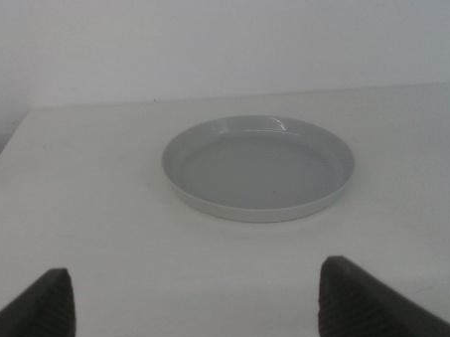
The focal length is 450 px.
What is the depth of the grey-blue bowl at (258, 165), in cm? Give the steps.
Physical span ≈ 18.2 cm
Opposite edges: (164, 168), (353, 168)
Span in the image = 353 - 164 = 189 px
Distance = focal length · physical span / span in the image = 450 · 18.2 / 189 = 43.3 cm
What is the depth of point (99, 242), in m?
0.38
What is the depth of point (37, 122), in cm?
60.2
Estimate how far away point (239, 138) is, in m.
0.52
